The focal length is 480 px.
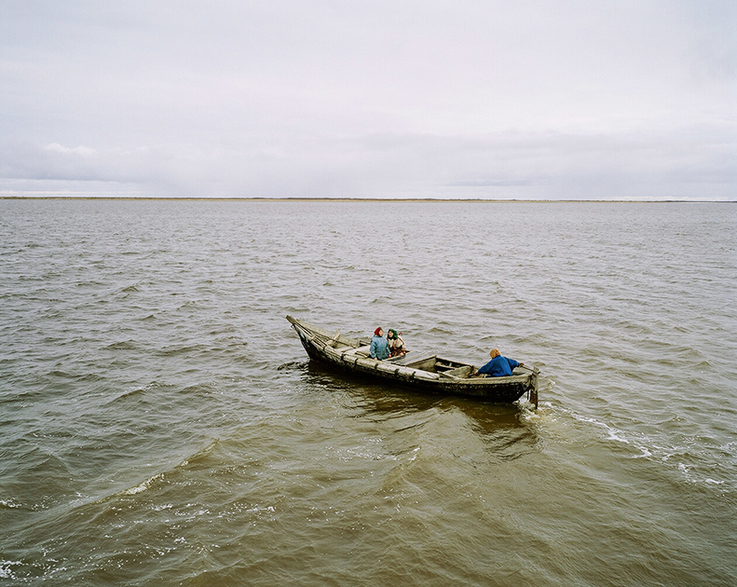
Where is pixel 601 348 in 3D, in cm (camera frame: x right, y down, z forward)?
(970, 231, 2019)

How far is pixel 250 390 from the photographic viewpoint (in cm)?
1631

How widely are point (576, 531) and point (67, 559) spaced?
31.0 ft

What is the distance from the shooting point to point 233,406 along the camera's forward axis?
15.0 m

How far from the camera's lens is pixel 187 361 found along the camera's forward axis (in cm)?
1878

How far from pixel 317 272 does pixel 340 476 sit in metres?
29.9

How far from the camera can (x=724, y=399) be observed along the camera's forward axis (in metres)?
15.2

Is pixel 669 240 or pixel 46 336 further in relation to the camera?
pixel 669 240

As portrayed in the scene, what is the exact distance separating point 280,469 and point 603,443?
832 cm

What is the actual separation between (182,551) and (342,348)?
10346mm

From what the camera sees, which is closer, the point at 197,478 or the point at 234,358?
the point at 197,478

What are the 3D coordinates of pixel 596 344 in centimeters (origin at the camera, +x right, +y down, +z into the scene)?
(979, 218, 2078)

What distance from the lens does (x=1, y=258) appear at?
42.2 metres

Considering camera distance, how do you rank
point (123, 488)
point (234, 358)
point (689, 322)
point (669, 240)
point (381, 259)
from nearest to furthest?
point (123, 488) < point (234, 358) < point (689, 322) < point (381, 259) < point (669, 240)

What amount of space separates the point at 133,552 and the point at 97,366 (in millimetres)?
10776

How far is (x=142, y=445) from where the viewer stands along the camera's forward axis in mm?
12578

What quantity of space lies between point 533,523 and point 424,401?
6130 mm

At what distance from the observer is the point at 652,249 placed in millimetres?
56438

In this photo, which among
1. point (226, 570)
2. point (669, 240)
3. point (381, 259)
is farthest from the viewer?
point (669, 240)

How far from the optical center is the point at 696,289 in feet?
105

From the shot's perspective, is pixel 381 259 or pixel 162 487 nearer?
pixel 162 487

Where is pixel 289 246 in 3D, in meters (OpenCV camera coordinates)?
(-10.09, -5.99, 61.72)

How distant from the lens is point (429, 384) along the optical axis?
15.5m
